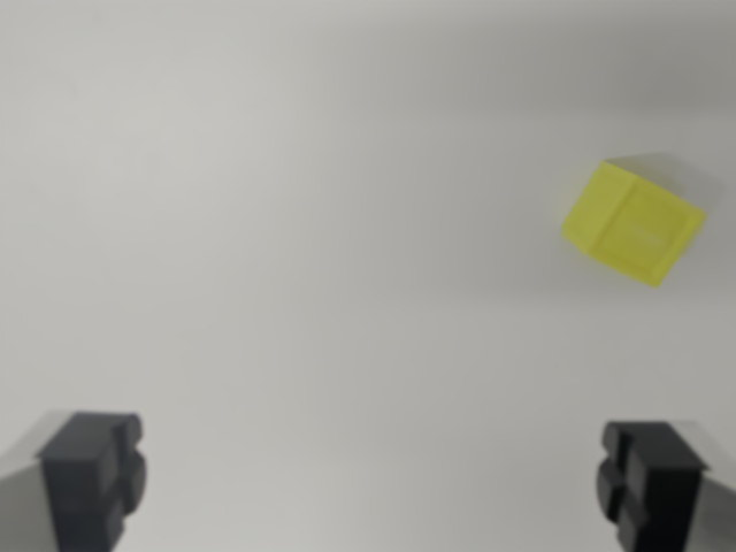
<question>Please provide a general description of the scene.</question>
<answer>A small, bright block rests on a plain, pale grey surface towards the upper right of the view. Two dark gripper fingers are visible at the lower left and lower right corners. The remainder of the surface is empty, with soft bands of shadow across it.</answer>
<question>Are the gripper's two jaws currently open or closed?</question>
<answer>Open, with nothing held</answer>
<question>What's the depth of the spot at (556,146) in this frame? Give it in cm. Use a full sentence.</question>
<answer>The distance between the lens and the spot at (556,146) is 38.9 centimetres.</answer>
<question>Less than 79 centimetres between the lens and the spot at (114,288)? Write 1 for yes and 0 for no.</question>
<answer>1</answer>
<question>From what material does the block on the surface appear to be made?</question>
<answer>It appears to be made of plastic.</answer>
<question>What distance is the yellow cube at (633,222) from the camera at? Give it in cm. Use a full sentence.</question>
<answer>The camera's distance to the yellow cube at (633,222) comes out to 35.1 centimetres.</answer>
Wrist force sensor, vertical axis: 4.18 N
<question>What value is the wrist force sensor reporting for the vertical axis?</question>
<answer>4.18 N</answer>
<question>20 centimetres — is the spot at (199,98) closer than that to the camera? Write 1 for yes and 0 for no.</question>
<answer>0</answer>
